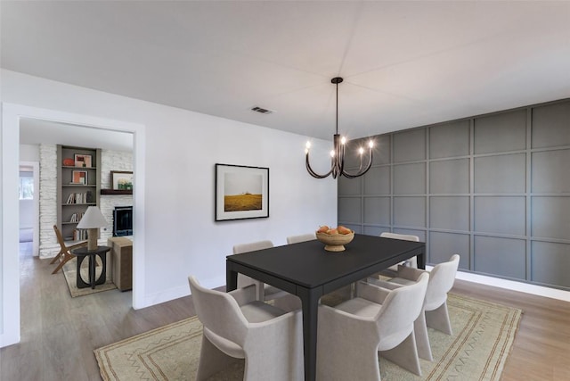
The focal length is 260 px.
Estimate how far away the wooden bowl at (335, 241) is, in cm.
239.4
